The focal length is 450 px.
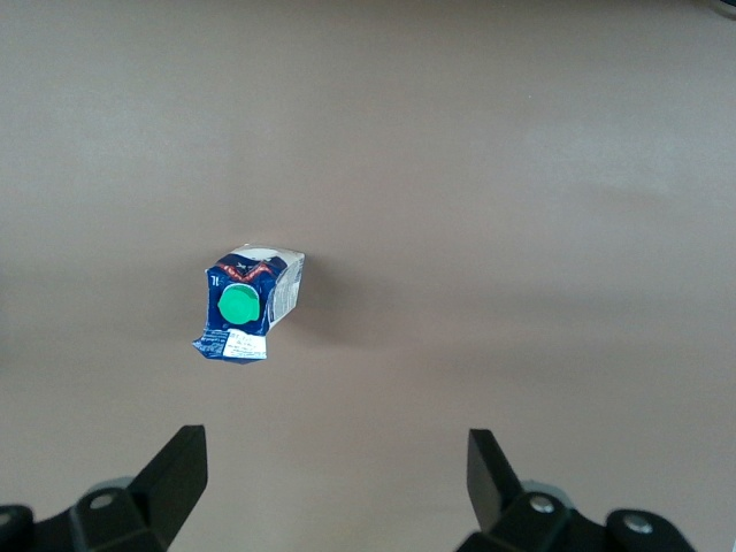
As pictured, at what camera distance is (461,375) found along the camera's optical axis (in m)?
0.59

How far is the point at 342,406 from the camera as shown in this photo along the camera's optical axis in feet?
1.95

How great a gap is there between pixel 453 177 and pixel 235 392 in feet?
1.29

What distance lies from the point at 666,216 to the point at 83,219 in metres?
0.73

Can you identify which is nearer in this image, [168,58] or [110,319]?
[168,58]

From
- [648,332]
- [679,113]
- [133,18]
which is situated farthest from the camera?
[648,332]

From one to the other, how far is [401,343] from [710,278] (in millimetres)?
414

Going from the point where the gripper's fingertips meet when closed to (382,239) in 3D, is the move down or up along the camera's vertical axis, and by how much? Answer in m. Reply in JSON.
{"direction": "up", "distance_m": 0.107}

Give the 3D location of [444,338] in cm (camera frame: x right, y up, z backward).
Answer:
(9.6, -7.9, -58.1)

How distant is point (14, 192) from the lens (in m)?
0.53

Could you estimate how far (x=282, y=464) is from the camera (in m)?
0.60

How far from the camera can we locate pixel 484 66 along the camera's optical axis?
0.52m

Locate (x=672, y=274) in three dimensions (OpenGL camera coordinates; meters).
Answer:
(0.394, 0.005, -0.576)

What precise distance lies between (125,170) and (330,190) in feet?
0.81

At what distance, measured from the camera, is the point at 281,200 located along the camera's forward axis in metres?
0.54

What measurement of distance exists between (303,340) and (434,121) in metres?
0.32

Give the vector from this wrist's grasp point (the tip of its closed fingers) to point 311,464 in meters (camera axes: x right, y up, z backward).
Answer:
(-0.071, -0.195, -0.442)

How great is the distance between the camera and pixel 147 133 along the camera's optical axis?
0.52 metres

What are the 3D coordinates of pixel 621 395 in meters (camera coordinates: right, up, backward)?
(0.343, -0.160, -0.604)

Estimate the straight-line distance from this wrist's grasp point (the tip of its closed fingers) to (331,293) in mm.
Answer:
405

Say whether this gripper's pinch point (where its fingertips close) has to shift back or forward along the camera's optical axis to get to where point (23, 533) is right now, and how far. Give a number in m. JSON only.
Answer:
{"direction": "back", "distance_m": 0.064}

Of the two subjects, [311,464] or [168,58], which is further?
[311,464]

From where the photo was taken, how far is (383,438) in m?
0.60

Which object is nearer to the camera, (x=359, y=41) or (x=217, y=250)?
(x=359, y=41)

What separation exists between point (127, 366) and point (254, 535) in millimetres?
296

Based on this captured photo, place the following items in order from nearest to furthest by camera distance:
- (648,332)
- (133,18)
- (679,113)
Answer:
(133,18)
(679,113)
(648,332)

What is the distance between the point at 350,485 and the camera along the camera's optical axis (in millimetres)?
614
